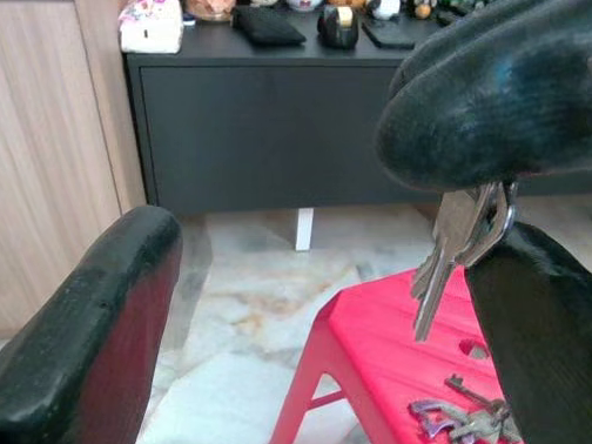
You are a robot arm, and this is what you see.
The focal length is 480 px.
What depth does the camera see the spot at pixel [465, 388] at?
about 0.471 m

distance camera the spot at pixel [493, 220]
about 0.082 m

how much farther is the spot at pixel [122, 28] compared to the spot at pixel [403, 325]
about 0.234 m

